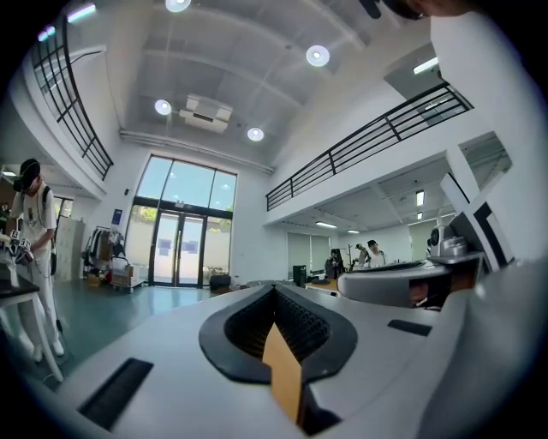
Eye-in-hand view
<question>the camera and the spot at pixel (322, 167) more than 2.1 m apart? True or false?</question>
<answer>True.</answer>
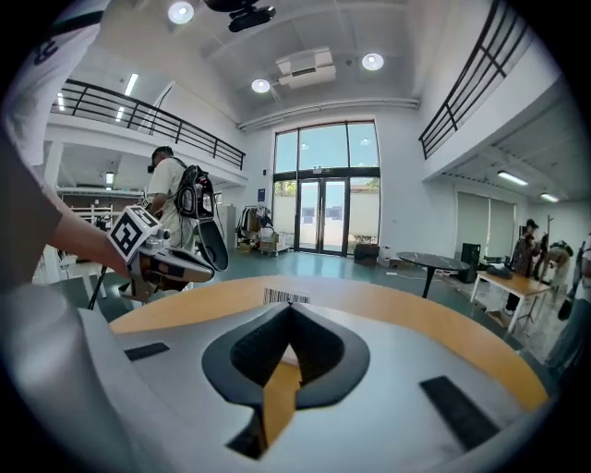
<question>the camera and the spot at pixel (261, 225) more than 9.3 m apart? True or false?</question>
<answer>False.</answer>
